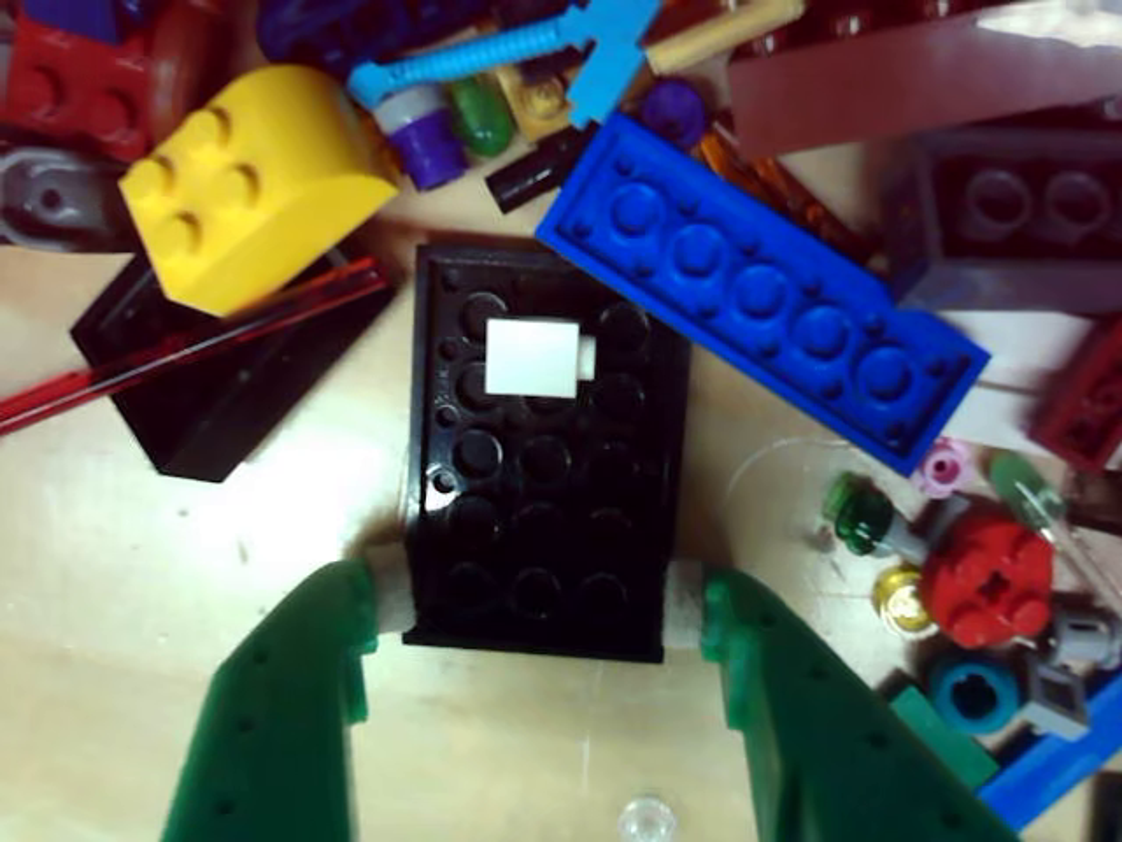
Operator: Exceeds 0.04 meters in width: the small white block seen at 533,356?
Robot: No.
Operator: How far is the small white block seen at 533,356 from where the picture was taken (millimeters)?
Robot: 84 millimeters.
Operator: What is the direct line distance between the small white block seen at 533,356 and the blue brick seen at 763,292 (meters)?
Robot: 0.033 meters.
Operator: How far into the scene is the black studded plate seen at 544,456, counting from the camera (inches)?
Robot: 3.7 inches.
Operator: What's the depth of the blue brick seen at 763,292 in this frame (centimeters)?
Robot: 8.5 centimeters.
